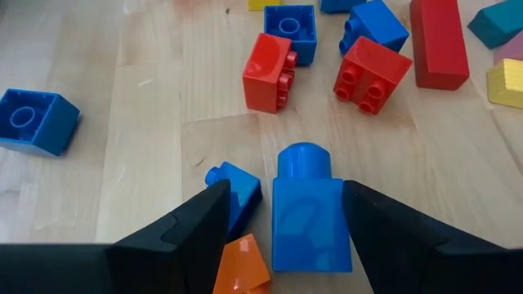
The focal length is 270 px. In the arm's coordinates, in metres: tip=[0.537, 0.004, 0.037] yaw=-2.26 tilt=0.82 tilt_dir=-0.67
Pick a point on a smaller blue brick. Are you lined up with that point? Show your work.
Smaller blue brick: pixel (237, 192)
Spot straight below the gripper: (287, 198)
Error right in the image: about -0.021 m
Error up in the image: about 0.002 m
Image right, in the arm's axes = (cos(yaw), sin(yaw)) = (cos(-2.26), sin(-2.26)) = (-0.636, -0.772)
Image up, in the arm's axes = (-sin(yaw), cos(yaw)) = (0.772, -0.636)
Move = error right * image right + error up * image up = -0.021 * (-0.636, -0.772) + 0.002 * (0.772, -0.636) = (0.015, 0.015) m
Target = tip + move = (0.537, 0.004) + (0.015, 0.015) = (0.552, 0.019) m
Length of the move = sqrt(0.015^2 + 0.015^2) = 0.021 m
Lined up (within 0.02 m)? 0.021 >= 0.02, so no
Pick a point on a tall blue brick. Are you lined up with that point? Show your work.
Tall blue brick: pixel (309, 207)
Spot straight below the gripper: (287, 198)
Error right in the image: about 0.009 m
Error up in the image: about -0.004 m
Image right, in the arm's axes = (cos(yaw), sin(yaw)) = (cos(-2.26), sin(-2.26)) = (-0.636, -0.772)
Image up, in the arm's axes = (-sin(yaw), cos(yaw)) = (0.772, -0.636)
Move = error right * image right + error up * image up = 0.009 * (-0.636, -0.772) + (-0.004) * (0.772, -0.636) = (-0.009, -0.004) m
Target = tip + move = (0.537, 0.004) + (-0.009, -0.004) = (0.528, 0.000) m
Length of the move = sqrt((-0.009)^2 + (-0.004)^2) = 0.010 m
Lined up (within 0.02 m)? 0.010 < 0.02, so yes
